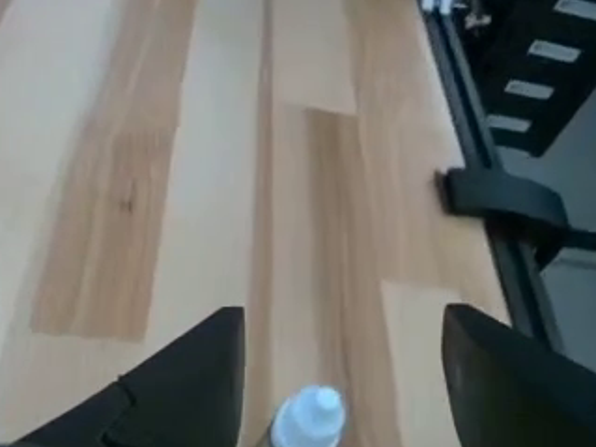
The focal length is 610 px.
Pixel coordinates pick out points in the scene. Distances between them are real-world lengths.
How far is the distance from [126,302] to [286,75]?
0.159 meters

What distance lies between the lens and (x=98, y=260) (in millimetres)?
218

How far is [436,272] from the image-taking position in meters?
0.254

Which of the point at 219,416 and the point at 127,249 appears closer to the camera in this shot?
the point at 219,416

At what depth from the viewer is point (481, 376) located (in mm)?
87

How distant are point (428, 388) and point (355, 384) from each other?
0.028 m

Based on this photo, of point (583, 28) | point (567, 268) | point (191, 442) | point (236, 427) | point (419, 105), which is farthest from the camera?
point (567, 268)

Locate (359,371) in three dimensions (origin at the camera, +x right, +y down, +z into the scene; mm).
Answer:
(22, 53, 215)

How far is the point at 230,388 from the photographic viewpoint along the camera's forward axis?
0.090m

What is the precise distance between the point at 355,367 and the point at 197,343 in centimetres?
13.6

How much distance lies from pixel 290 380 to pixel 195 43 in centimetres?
19.1

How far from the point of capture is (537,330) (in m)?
0.246

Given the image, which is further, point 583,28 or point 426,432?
point 583,28

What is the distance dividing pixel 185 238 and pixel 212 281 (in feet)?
0.072

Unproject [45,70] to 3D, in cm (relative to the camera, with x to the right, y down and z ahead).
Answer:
(-11.6, -7.0, 27.6)

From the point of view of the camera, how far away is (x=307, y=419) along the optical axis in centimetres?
15.6

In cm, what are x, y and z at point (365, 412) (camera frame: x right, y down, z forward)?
(2.3, 6.4, 20.5)

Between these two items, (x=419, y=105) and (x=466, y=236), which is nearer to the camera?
(x=466, y=236)

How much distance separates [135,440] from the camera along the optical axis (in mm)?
60

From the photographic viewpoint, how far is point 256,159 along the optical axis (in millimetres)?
272

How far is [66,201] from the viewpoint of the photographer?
0.762ft

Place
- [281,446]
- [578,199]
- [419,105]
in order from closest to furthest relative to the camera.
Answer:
1. [281,446]
2. [419,105]
3. [578,199]

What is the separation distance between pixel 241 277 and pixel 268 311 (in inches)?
0.67
